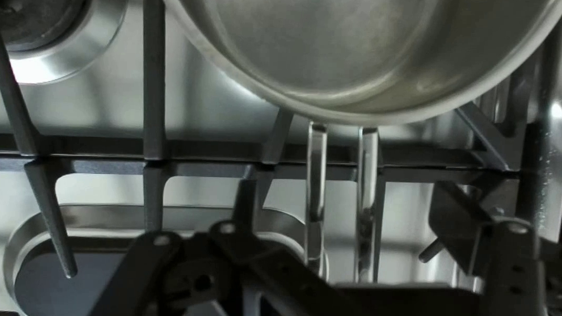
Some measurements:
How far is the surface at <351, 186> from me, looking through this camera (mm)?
340 millimeters.
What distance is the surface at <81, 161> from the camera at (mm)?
260 millimeters.
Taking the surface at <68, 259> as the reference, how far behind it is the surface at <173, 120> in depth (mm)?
49 millimeters.
